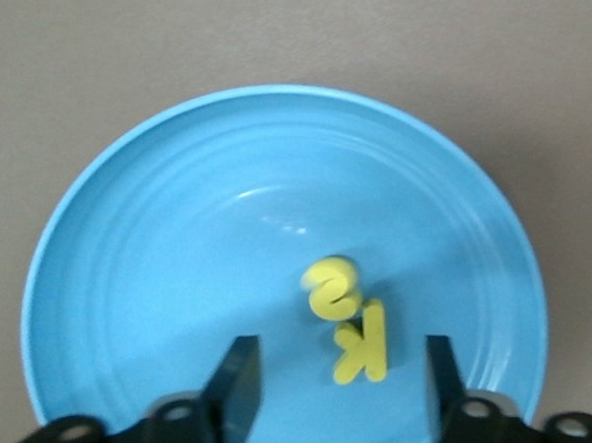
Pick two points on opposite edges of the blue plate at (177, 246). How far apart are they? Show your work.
Actual span ≈ 18.9 cm
Opposite edges: (27, 284), (540, 284)
Span in pixels = 540 − 27 = 513 px
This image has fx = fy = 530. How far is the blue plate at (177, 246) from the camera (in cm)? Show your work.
Depth = focal length × actual span ÷ span in pixels = 530 × 18.9 ÷ 513 = 19.5 cm
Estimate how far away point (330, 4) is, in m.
0.210
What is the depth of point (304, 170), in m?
0.210
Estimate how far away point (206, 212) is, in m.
0.211
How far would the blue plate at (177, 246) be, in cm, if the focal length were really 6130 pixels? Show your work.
Depth = focal length × actual span ÷ span in pixels = 6130 × 18.9 ÷ 513 = 225.8 cm
